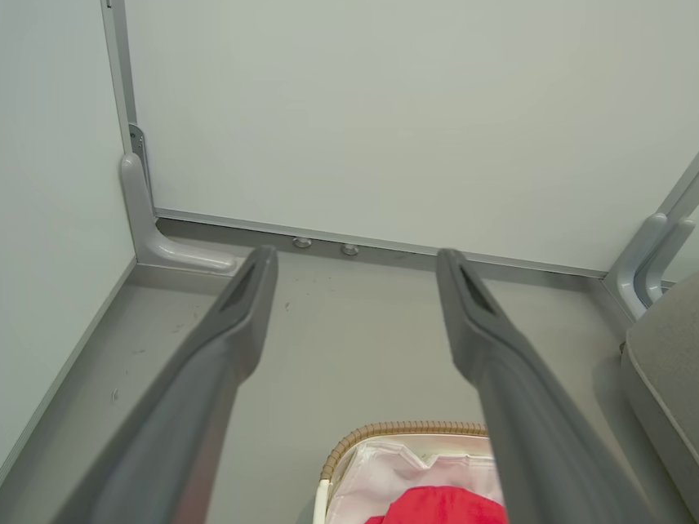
**Question:** Locate the basket with one point. Don't guess: give n/a if it isn't shown.
**Answer:** x=394, y=430

